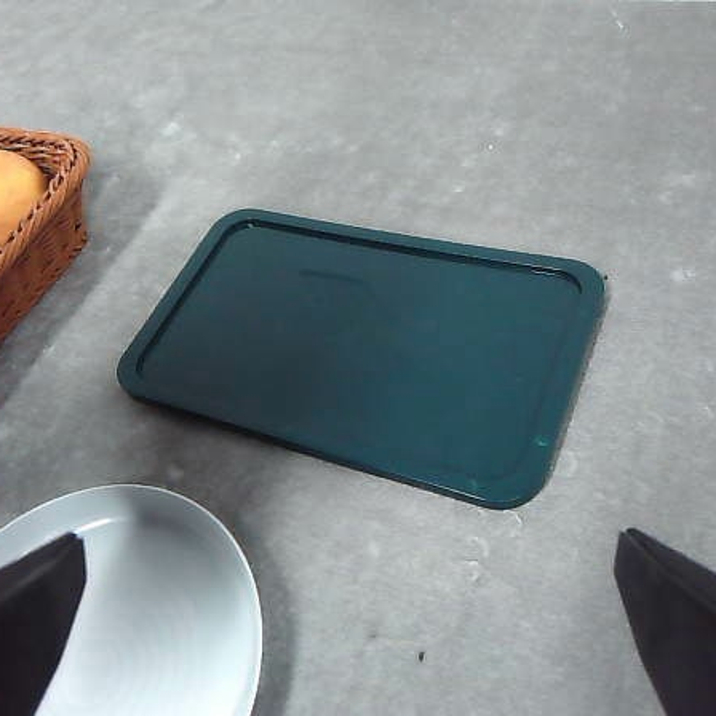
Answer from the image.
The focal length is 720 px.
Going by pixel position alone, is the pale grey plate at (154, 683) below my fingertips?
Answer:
Yes.
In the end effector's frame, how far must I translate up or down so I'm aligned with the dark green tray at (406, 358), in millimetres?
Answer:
It's 65 millimetres down in the gripper's frame.
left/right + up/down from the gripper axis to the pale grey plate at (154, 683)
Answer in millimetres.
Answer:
Go 91 millimetres to the left and 179 millimetres down.
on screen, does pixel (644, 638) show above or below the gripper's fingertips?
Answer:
Pixel (644, 638) appears below the gripper's fingertips in the picture.
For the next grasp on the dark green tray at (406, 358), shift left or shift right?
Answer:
Right, no doubt.
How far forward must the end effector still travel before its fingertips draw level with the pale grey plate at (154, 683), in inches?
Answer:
About 6.2 inches along the axis.
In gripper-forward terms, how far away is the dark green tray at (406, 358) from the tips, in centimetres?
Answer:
Estimated 28.5 centimetres.
